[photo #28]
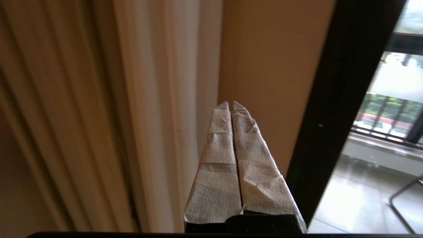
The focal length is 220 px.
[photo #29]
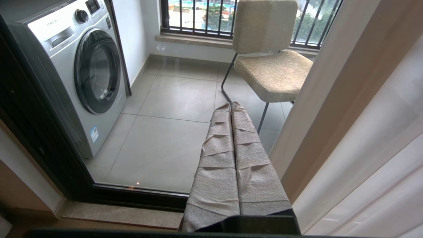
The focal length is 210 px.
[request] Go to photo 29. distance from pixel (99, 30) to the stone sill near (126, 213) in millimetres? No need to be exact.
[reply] about 917 mm
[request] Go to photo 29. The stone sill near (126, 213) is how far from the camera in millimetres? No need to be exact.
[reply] about 1038 mm
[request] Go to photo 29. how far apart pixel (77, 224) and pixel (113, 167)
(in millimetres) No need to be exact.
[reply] about 329 mm
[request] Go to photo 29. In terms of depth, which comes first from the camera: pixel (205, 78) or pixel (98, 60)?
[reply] pixel (98, 60)
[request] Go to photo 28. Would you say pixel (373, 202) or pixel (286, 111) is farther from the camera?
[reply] pixel (373, 202)
